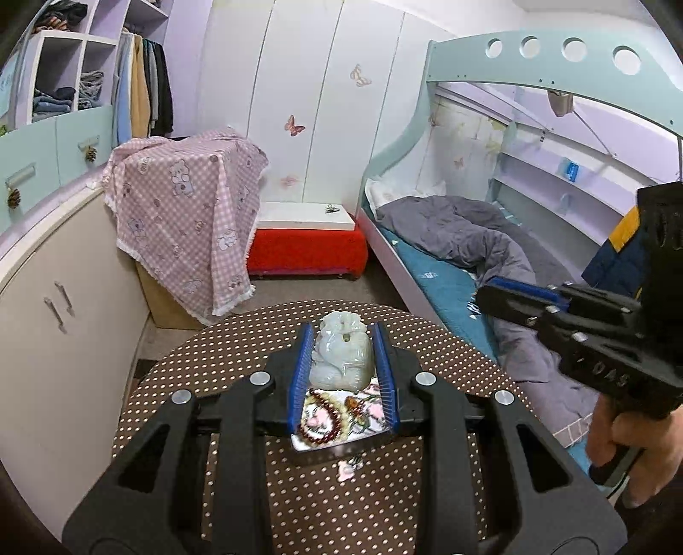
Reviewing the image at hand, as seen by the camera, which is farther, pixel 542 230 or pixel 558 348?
pixel 542 230

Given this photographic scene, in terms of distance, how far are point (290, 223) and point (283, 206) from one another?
205 millimetres

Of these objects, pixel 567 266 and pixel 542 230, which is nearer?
pixel 567 266

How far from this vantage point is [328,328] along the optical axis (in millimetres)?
121

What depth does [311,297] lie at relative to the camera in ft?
4.82

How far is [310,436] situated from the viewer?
0.23m

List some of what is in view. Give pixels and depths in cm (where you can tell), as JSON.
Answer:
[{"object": "pink-draped box", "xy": [192, 213], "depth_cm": 79.7}, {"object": "shiny tray", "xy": [324, 448], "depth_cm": 17.8}, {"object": "dark red bead bracelet", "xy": [319, 420]}, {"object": "red bench", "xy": [307, 252], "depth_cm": 144.9}, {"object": "round table", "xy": [238, 362], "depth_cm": 30.0}, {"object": "pale green jade carving", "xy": [341, 359], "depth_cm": 11.1}]

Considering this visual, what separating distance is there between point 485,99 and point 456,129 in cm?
35.4

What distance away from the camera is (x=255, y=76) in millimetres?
1137

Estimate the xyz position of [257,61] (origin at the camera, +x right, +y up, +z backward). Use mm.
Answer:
(-475, 1121, -1083)

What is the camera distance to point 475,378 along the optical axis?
332mm

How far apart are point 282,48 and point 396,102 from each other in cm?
77.4

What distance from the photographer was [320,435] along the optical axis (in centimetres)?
23.6

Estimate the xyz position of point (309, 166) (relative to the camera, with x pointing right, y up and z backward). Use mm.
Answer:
(-204, 597, -1532)

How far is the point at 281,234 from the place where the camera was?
1351 mm

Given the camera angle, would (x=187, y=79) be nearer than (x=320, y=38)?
Yes

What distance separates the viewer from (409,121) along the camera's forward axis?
1.50m

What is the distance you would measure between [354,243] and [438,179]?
0.85 m
